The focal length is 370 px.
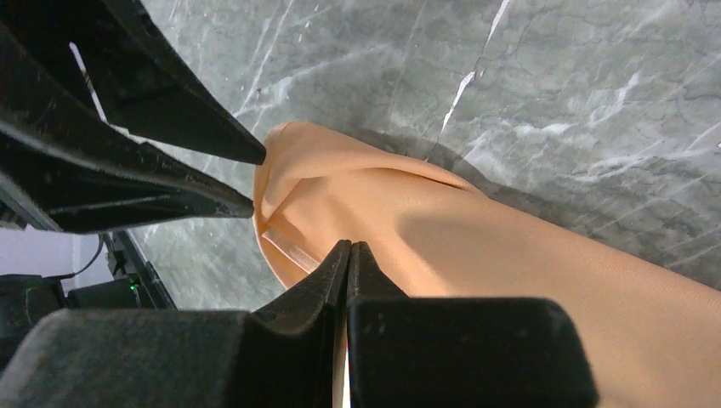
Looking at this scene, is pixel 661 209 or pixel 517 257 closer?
pixel 661 209

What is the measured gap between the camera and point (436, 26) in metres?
0.16

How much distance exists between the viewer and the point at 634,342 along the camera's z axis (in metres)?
0.11

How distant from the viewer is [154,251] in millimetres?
401

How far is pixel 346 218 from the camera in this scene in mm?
186

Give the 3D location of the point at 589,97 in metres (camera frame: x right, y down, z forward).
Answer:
(0.076, -0.036, 0.125)

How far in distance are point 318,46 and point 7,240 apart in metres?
0.65

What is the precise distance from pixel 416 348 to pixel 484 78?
5.48 inches

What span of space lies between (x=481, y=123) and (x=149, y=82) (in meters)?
0.14

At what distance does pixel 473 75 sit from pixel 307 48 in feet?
0.35

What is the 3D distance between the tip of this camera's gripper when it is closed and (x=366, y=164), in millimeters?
41

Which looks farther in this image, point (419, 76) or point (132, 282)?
point (132, 282)

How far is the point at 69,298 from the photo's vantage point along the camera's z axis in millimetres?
371

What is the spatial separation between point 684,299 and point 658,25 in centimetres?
8.3

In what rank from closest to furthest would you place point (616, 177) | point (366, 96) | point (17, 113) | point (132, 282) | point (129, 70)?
1. point (17, 113)
2. point (616, 177)
3. point (129, 70)
4. point (366, 96)
5. point (132, 282)

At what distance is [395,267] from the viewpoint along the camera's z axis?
6.69 inches

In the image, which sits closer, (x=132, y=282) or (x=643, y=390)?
(x=643, y=390)

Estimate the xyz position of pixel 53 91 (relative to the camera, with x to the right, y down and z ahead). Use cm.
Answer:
(-9.0, -3.2, 10.5)

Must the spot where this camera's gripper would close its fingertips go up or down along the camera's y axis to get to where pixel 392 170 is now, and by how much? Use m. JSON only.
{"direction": "up", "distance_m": 0.033}

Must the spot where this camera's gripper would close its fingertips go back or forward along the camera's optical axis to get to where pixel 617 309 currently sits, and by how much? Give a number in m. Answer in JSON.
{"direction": "back", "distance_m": 0.033}

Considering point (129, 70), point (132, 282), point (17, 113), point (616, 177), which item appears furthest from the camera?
point (132, 282)

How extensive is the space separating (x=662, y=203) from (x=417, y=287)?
9.3cm

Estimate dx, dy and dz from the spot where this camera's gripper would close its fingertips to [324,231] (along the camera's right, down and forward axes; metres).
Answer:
(-0.017, -0.003, 0.047)

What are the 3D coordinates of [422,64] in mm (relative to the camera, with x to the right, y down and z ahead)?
(25, -62, 165)

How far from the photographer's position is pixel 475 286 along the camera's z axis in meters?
0.14

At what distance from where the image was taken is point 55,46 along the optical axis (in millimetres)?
126

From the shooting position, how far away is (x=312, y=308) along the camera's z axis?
80 millimetres
